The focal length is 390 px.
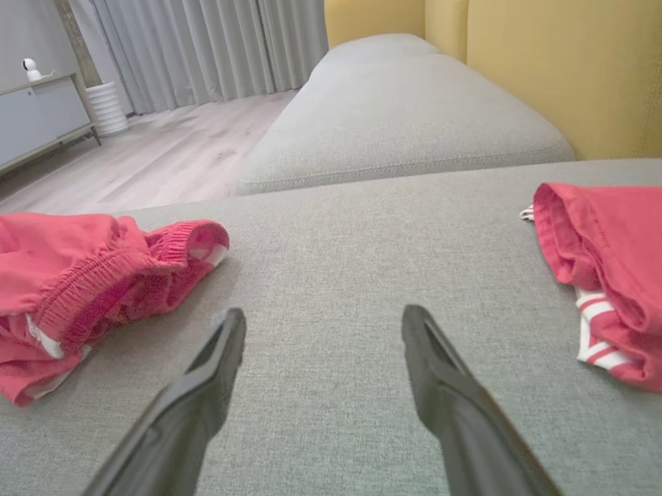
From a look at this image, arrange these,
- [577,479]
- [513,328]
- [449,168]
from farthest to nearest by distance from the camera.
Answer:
1. [449,168]
2. [513,328]
3. [577,479]

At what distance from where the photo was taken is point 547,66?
29.30 inches

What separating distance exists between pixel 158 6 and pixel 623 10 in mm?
3872

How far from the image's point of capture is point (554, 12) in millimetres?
712

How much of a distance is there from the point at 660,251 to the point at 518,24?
86.5 centimetres

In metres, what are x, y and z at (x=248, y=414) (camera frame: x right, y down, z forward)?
(-0.043, 0.086, 0.191)

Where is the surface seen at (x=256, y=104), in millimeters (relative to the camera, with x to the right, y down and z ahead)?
(-609, -1168, 3286)

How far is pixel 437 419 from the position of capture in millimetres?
77

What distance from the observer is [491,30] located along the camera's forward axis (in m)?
1.122

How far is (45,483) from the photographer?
0.175 m

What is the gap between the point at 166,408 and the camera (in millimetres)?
71

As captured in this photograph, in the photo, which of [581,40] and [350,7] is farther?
[350,7]

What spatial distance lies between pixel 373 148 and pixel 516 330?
1.540 ft

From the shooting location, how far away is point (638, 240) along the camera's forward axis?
22.5cm

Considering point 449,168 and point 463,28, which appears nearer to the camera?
point 449,168

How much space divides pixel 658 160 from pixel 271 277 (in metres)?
0.437

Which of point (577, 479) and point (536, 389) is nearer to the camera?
point (577, 479)

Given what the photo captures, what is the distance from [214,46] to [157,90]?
2.349 ft

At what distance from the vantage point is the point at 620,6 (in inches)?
20.56

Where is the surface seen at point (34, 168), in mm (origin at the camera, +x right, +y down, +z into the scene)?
(-2016, -545, 2599)

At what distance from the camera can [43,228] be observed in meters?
0.231

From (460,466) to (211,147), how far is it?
8.012ft

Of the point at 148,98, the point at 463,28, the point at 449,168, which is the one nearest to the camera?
the point at 449,168
